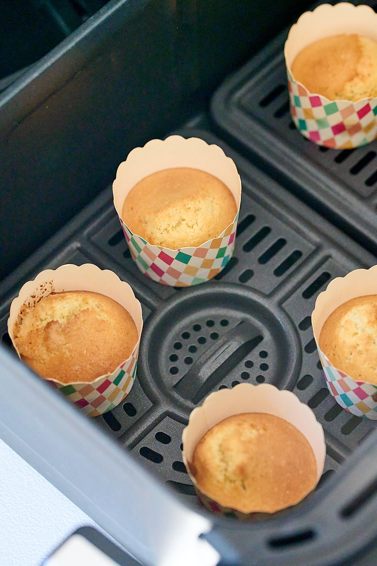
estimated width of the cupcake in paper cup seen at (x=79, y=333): 0.062 m
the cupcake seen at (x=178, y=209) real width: 0.064 m
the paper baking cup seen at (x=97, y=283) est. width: 0.064 m
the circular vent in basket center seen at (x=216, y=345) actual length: 0.083 m
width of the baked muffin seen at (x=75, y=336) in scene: 0.060 m
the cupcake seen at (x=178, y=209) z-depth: 0.493 m
